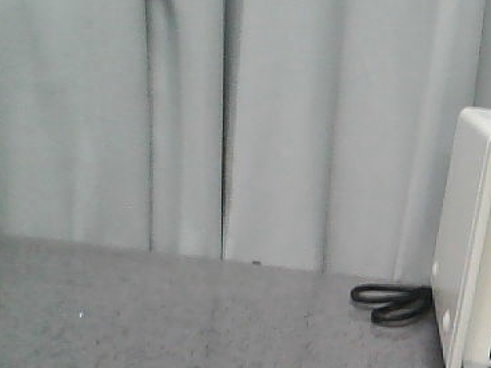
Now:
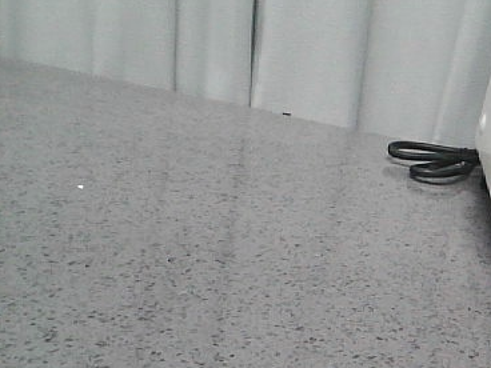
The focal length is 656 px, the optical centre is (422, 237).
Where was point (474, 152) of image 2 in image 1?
[430, 291]
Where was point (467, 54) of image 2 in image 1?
[419, 199]
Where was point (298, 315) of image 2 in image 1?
out of view
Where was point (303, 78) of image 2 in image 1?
[270, 229]
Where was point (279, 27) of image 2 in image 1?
[246, 187]
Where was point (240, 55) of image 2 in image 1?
[211, 214]
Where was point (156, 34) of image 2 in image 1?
[133, 201]
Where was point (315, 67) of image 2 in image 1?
[281, 219]
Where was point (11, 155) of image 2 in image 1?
out of view
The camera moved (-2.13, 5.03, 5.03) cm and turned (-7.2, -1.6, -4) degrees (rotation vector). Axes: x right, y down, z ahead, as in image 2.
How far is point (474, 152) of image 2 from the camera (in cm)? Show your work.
Same point in image 1: (430, 291)
Lens distortion: small
Without the rotation = (430, 291) rotated by (7.2, 1.6, 4) degrees = (447, 210)
Disparity in y = 210 - 152 = 58 px
Pixels from centre = 210 - 237 = -27 px
Depth = (focal length * move down - pixels from centre * move ahead) / disparity = (656 * 5.03 - (-27) * 5.03) / 58 = (3299.68 - (-135.81)) / 58 = 3435.49 / 58 = 59.2 cm
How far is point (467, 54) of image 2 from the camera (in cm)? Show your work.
Same point in image 1: (419, 199)
Lens distortion: small
Without the rotation = (419, 199) rotated by (7.2, 1.6, 4) degrees = (443, 116)
Disparity in y = 116 - 54 = 62 px
Pixels from centre = 116 - 237 = -121 px
Depth = (focal length * move down - pixels from centre * move ahead) / disparity = (656 * 5.03 - (-121) * 5.03) / 62 = (3299.68 - (-608.63)) / 62 = 3908.31 / 62 = 63.0 cm
